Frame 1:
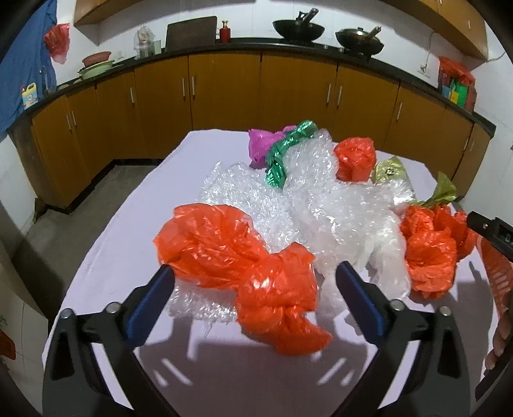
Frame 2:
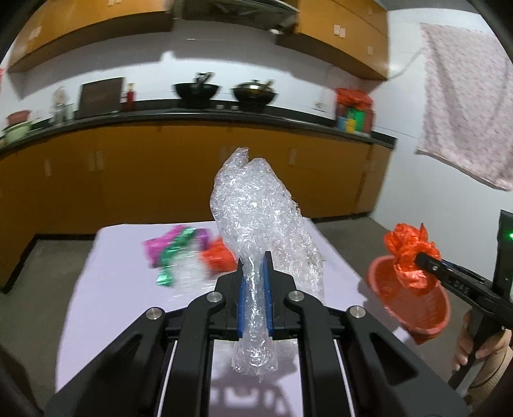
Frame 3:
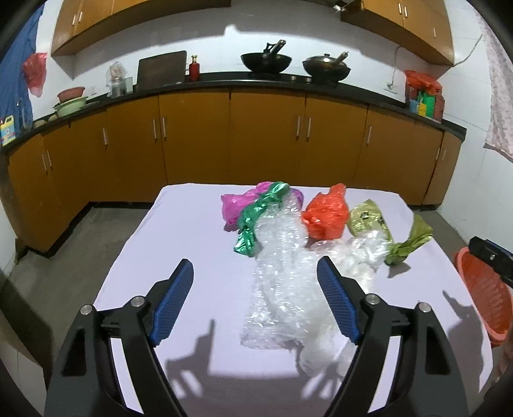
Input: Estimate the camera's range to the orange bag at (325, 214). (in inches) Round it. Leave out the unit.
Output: 10
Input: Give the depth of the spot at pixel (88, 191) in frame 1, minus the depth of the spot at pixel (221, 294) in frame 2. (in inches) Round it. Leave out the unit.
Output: 38
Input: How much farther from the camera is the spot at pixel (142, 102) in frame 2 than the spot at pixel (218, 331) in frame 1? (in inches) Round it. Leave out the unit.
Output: 40
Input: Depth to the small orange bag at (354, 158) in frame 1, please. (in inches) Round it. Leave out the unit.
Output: 8
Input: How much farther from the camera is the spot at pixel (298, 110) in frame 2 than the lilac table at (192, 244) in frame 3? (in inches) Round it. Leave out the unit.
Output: 52
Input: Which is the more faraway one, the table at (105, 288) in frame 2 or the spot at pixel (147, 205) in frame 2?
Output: spot at pixel (147, 205) in frame 2
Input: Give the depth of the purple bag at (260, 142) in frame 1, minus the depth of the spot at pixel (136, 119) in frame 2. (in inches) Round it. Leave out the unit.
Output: -20
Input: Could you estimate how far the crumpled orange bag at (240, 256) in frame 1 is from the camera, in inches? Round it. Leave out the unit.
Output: 4
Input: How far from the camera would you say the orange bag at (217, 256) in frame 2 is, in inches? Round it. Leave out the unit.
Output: 12
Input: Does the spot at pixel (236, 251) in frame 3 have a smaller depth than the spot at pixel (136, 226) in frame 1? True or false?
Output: false
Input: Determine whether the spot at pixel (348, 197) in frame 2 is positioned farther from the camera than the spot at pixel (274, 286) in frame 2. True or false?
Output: true
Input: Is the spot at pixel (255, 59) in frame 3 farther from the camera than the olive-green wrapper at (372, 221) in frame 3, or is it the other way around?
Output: spot at pixel (255, 59) in frame 3
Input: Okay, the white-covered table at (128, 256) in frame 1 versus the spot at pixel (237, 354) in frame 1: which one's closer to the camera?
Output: spot at pixel (237, 354) in frame 1
